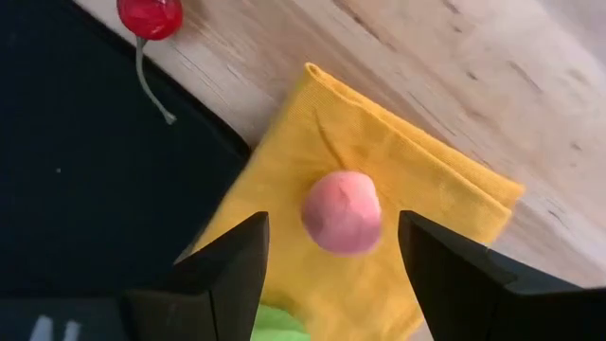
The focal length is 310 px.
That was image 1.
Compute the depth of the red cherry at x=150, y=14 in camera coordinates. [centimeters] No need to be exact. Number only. 11
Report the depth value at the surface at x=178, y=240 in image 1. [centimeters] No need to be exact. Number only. 14
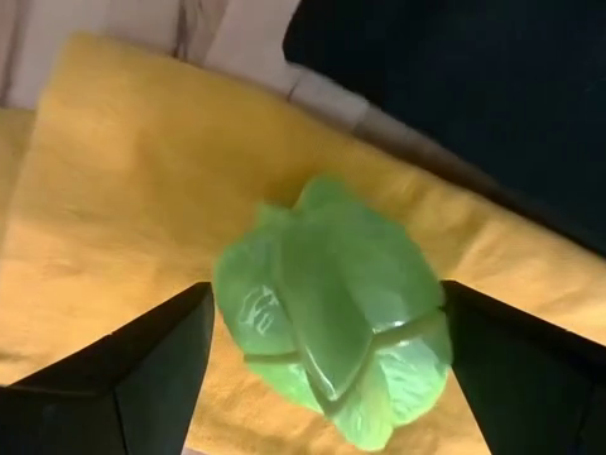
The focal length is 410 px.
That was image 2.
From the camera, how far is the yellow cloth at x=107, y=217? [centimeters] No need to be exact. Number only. 11
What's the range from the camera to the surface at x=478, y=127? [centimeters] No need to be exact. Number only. 10
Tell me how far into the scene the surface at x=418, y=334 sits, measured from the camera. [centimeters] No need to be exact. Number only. 9
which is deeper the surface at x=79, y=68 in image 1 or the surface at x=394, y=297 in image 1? surface at x=394, y=297 in image 1
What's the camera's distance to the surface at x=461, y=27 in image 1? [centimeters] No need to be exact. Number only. 12
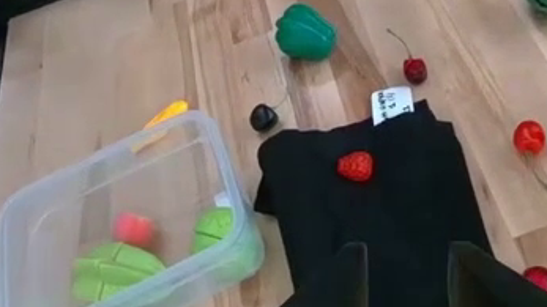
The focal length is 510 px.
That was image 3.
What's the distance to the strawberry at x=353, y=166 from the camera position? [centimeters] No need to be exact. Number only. 39
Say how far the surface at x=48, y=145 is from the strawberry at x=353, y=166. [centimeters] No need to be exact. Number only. 33
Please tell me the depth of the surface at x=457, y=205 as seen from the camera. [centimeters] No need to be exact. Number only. 36
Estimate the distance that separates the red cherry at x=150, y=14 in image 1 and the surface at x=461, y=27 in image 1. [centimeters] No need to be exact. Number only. 12
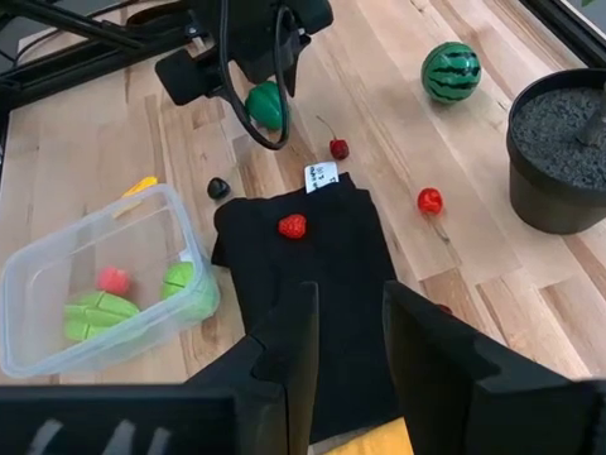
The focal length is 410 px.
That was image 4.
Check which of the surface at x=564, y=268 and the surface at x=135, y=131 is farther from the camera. surface at x=135, y=131
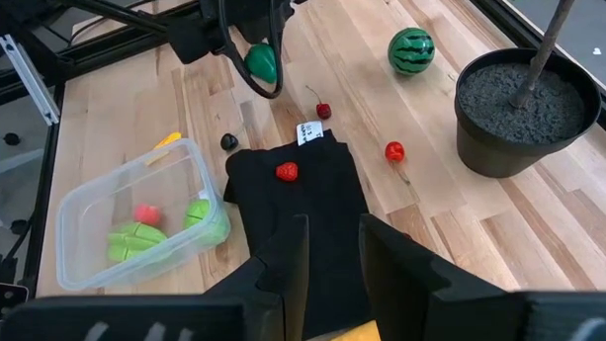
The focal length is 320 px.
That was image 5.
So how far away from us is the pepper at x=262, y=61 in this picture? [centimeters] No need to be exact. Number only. 37
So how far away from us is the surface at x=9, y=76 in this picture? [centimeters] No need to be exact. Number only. 64
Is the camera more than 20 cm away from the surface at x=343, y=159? yep
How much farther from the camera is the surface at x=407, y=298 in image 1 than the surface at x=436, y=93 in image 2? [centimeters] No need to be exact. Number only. 5
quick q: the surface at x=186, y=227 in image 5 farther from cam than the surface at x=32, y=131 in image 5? nope
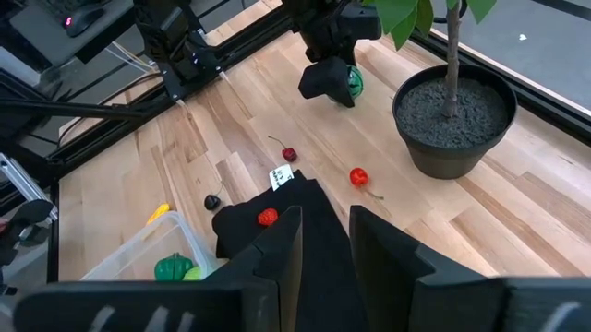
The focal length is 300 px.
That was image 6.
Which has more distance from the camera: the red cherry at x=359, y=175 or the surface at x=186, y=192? surface at x=186, y=192
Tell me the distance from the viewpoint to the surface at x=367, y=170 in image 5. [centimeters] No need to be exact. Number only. 40
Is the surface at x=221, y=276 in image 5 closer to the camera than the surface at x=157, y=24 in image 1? nope
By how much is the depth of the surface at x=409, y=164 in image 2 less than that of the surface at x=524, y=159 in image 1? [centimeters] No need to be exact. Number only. 2
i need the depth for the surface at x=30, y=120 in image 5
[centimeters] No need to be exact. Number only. 190
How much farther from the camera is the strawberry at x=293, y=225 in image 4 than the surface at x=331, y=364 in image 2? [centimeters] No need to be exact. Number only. 31
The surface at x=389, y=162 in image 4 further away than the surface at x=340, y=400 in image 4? yep
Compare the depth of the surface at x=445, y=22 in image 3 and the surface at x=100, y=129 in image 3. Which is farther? surface at x=100, y=129 in image 3
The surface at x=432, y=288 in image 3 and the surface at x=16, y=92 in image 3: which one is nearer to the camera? surface at x=432, y=288 in image 3
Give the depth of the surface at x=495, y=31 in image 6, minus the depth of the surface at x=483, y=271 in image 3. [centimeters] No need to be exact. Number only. 159
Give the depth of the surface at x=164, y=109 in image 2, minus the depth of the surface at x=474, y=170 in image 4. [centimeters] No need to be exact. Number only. -31
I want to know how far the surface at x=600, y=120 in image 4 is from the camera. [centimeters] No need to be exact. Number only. 28
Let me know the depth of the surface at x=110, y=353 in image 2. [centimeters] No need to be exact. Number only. 7
